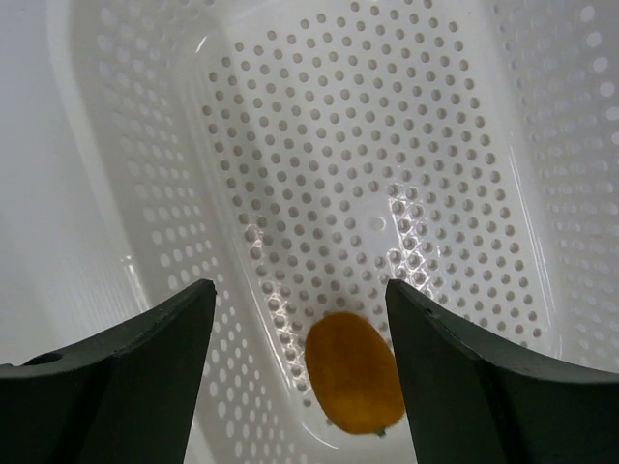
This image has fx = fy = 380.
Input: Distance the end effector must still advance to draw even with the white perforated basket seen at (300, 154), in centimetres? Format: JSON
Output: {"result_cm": 11.1}
